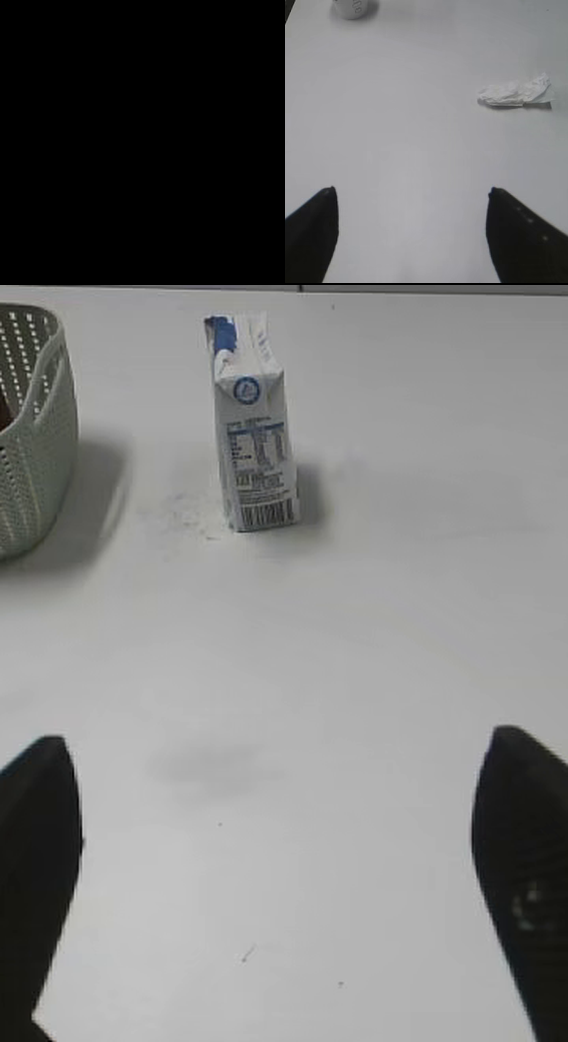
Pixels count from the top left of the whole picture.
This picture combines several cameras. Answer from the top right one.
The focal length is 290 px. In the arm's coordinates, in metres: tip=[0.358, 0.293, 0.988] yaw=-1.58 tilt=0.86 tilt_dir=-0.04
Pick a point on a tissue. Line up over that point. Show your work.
Tissue: pixel (515, 92)
Going straight down, the gripper lands at: (400, 263)
Error right in the picture ≈ 0.156 m
Error up in the picture ≈ 0.220 m
Picture right, in the arm's axes = (cos(yaw), sin(yaw)) = (cos(-1.58), sin(-1.58)) = (-0.009, -1.000)
Picture up, in the arm's axes = (-sin(yaw), cos(yaw)) = (1.000, -0.009)
Move = error right × picture right + error up × picture up = 0.156 × (-0.009, -1.000) + 0.220 × (1.000, -0.009) = (0.219, -0.158) m
Target = tip + move = (0.358, 0.293) + (0.219, -0.158) = (0.577, 0.135) m
Length of the move = √(0.219² + (-0.158)²) = 0.270 m
Already lined up (within 0.02 m)? 0.270 ≥ 0.02, so no
